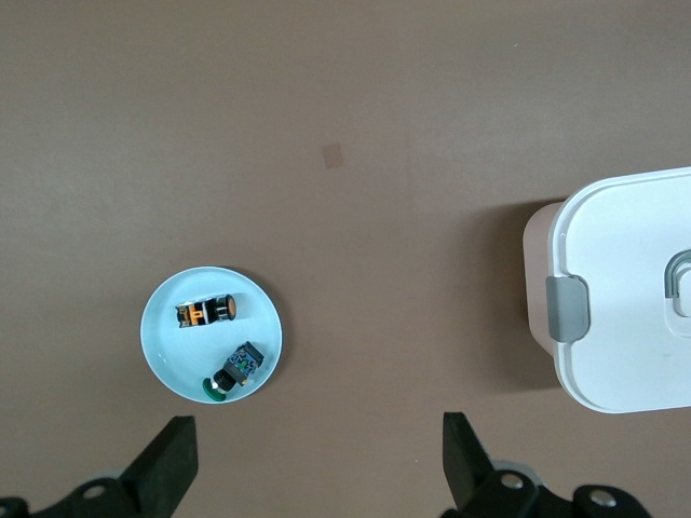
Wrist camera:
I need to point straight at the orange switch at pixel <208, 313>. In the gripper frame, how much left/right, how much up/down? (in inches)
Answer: 6.5 left, 1.2 down
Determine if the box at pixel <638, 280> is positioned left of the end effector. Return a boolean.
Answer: false
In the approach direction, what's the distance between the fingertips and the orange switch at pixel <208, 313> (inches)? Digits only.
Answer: 14.0
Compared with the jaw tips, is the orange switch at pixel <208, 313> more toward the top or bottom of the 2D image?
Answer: top
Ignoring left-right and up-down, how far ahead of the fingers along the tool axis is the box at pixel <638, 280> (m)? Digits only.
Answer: 0.236
